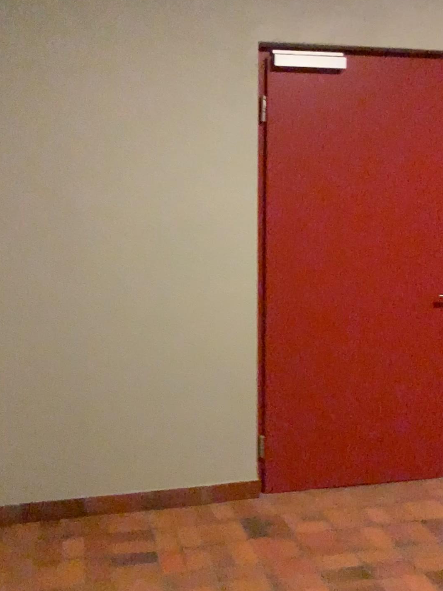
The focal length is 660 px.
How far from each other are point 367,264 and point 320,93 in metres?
0.86

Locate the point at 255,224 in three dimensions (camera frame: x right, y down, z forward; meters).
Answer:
(0.16, -0.34, 3.16)

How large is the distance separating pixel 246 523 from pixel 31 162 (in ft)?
6.17

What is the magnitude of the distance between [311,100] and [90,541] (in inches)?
88.3

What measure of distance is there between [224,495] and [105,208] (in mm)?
1514

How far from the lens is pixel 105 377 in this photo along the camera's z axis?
3089mm

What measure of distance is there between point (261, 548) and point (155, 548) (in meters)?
0.45

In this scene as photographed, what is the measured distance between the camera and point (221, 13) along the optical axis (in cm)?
299

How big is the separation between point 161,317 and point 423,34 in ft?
6.03

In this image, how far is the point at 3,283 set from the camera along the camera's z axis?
2.94 m

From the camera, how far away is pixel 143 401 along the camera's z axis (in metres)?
3.14

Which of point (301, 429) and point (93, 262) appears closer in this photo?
point (93, 262)

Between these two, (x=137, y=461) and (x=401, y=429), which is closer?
(x=137, y=461)

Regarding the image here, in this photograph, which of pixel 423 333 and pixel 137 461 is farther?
pixel 423 333

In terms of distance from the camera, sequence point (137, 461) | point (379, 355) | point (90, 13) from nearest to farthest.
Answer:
point (90, 13) → point (137, 461) → point (379, 355)

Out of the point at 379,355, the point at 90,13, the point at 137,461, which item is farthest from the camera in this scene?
the point at 379,355

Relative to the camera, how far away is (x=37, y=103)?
2873mm

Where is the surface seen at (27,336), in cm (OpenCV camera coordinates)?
(-87, 19, 299)

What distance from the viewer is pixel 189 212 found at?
3071 millimetres

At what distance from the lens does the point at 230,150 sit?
3.08m

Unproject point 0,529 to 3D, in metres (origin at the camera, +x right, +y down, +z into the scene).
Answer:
(-0.99, 1.05, 2.92)

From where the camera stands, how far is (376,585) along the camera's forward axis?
2.50 m

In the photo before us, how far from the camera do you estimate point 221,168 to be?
3078mm
